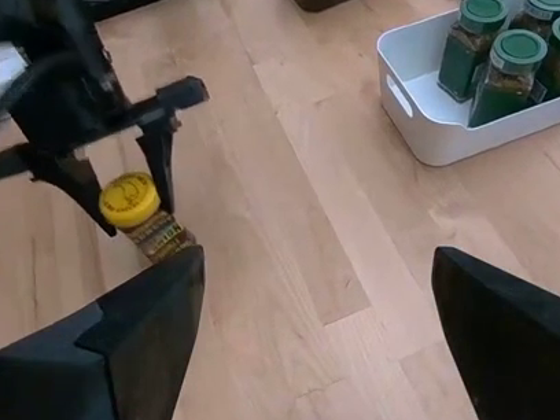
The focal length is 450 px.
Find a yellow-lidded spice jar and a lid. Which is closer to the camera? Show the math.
Yellow-lidded spice jar: at (129, 203), depth ≈ 35.3 cm
Lid: at (483, 7), depth ≈ 42.8 cm
Depths: 35.3 < 42.8
Answer: yellow-lidded spice jar
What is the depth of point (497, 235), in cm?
42.1
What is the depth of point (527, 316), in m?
0.072
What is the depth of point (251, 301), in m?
0.420
